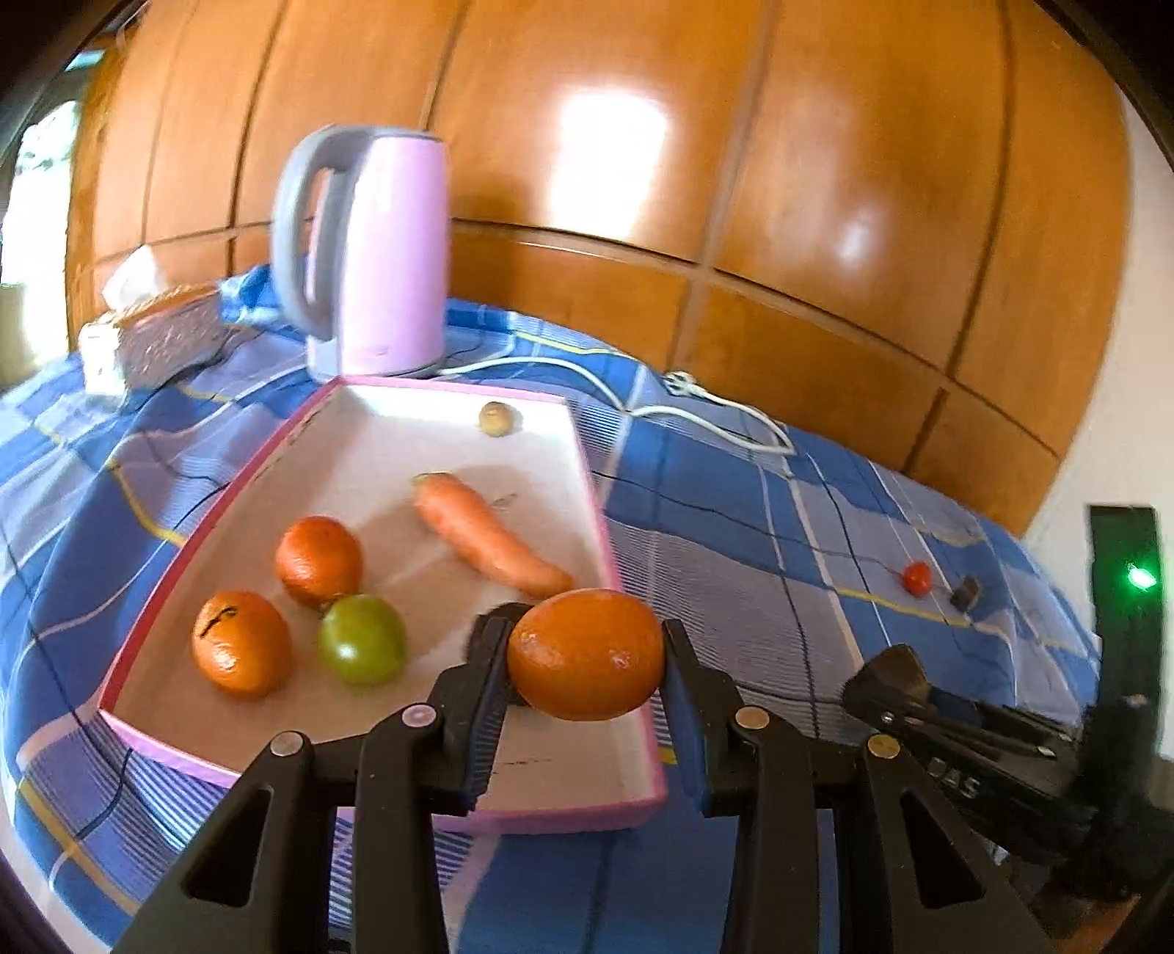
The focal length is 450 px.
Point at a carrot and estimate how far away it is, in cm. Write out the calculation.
Location: (489, 534)
Opposite edges: (467, 564), (504, 523)
Span in the image = sqrt((504 - 467)^2 + (564 - 523)^2) = 55 px
True span: about 2.6 cm
Distance = focal length * true span / span in the image = 450 * 2.6 / 55 = 21.3 cm
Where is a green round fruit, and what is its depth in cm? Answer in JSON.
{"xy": [362, 641], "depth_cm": 13.5}
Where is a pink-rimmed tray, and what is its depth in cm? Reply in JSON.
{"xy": [235, 489], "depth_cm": 18.1}
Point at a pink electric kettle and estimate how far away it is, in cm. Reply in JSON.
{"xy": [367, 254], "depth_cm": 29.9}
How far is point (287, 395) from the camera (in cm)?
33.5
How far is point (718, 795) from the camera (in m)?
0.060
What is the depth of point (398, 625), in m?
0.151
